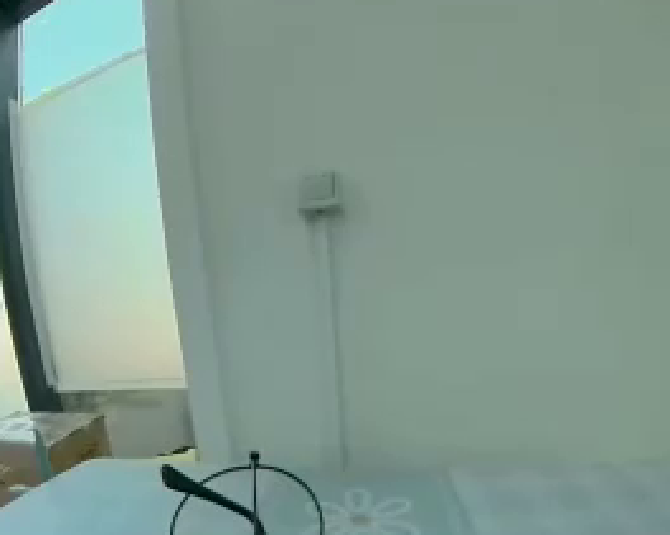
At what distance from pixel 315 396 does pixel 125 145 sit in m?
1.104

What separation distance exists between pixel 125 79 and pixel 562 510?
5.531ft

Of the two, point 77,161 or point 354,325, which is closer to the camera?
point 354,325

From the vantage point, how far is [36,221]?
1346 millimetres

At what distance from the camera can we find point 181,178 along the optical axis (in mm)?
872

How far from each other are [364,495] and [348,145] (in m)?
0.673

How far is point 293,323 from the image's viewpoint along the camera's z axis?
2.758 feet

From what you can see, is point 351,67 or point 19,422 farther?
point 19,422

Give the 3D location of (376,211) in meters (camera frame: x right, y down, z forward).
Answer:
(0.085, -0.115, 0.825)

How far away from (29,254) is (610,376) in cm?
197.3

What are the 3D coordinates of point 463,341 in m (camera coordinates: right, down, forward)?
(0.268, 0.141, 0.786)

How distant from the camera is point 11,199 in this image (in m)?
1.331

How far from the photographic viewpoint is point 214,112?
2.880 ft

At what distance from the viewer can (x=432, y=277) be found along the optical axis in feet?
2.633

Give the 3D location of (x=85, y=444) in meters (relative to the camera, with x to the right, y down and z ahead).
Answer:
(-0.779, 0.508, 0.938)

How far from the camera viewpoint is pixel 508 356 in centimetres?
76.9

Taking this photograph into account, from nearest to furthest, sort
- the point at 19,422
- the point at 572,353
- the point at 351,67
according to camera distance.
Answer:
the point at 572,353
the point at 351,67
the point at 19,422

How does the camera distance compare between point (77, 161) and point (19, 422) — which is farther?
point (77, 161)

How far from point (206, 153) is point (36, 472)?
98.5cm

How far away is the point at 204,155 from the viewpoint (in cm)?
87.8

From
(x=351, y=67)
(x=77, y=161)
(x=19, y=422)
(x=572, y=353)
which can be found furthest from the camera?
(x=77, y=161)

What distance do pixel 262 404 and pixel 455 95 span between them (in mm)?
787

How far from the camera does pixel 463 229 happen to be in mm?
797
